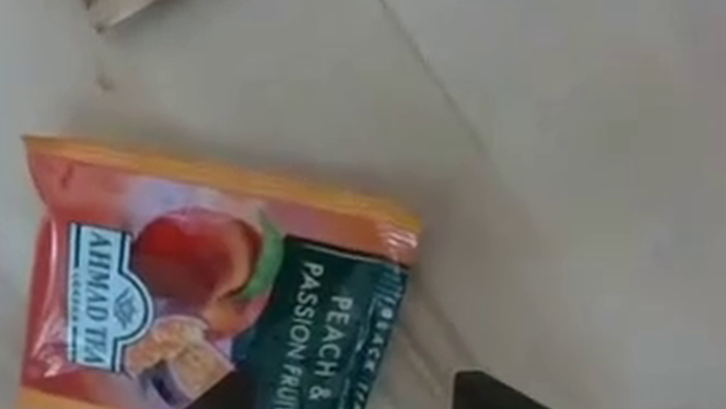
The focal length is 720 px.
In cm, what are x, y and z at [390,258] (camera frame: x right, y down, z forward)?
(0.5, 1.0, 13.4)

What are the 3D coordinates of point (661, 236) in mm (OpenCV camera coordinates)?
(52, 6, 131)

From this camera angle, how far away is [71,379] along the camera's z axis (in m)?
0.144

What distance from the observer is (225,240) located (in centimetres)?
13.5

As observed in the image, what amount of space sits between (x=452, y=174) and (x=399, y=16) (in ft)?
0.095

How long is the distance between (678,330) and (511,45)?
0.061 m

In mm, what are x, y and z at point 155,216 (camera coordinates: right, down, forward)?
(-40, 2, 134)

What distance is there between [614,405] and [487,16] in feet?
0.253

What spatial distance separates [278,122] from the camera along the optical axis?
0.131m

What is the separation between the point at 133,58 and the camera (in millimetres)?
131

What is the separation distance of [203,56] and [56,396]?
79mm

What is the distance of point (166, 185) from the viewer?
13.3 cm

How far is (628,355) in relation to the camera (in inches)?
5.41

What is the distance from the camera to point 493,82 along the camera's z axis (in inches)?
5.00

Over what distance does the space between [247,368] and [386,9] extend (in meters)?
0.073

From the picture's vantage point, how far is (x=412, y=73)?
128mm

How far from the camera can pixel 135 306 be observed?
140 millimetres

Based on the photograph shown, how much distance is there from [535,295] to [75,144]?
0.298ft
